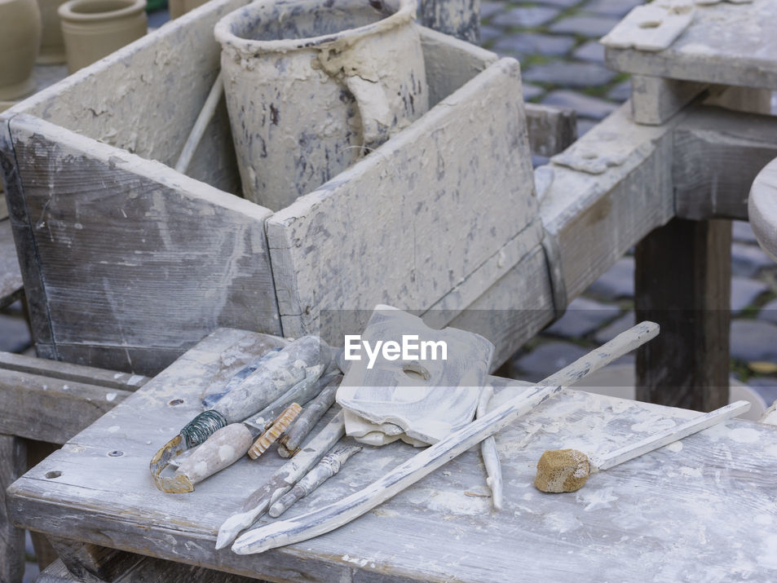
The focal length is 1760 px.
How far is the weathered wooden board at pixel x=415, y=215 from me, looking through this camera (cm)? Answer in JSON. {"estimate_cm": 148.0}
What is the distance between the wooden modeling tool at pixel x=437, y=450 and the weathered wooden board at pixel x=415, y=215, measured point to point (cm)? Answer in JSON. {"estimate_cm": 31.2}
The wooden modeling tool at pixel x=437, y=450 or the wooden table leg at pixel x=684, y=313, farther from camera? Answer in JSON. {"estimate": "wooden table leg"}
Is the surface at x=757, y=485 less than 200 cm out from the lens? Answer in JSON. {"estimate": true}
